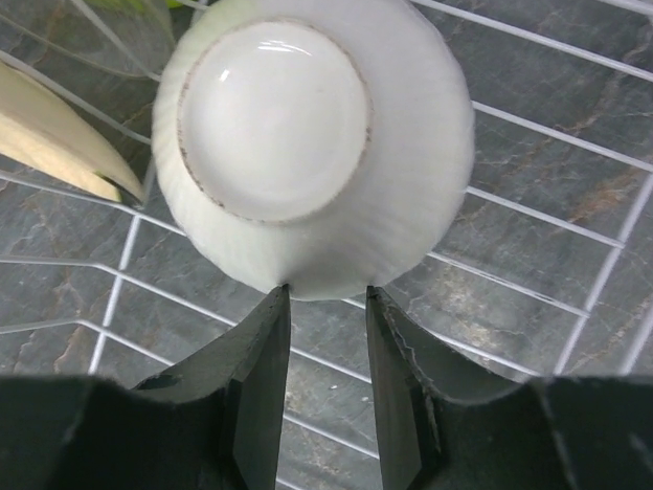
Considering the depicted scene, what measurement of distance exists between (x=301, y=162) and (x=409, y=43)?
0.046 metres

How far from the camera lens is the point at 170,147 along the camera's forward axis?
144 mm

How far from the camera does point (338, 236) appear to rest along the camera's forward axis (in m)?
0.136

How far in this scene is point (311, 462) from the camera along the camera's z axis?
0.230 m

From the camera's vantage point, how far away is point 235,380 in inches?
2.92

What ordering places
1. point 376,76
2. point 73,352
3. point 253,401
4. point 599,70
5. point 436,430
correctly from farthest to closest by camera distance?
point 73,352 → point 599,70 → point 376,76 → point 253,401 → point 436,430

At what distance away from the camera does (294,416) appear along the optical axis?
8.86 inches

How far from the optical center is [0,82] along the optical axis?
0.114 metres

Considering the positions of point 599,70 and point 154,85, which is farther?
point 154,85

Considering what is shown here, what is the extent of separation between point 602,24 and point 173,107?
174mm

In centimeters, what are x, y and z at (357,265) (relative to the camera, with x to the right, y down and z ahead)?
(1.0, 0.6, 14.3)

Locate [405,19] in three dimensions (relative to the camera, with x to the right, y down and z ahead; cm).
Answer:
(2.3, -6.4, 12.8)

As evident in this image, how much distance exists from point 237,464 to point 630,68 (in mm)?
183

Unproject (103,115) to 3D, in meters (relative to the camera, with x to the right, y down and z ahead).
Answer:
(-0.110, -0.064, 0.224)

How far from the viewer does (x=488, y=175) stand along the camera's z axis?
19.9 centimetres

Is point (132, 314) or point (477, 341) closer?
point (477, 341)

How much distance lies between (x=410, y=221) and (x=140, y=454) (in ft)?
0.351

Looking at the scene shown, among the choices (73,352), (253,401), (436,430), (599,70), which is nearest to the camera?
(436,430)

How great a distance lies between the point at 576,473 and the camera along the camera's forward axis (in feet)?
0.099

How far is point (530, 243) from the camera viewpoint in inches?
7.86

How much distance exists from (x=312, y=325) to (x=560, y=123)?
144mm

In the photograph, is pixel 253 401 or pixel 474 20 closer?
pixel 253 401

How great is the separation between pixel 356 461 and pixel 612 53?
0.218m
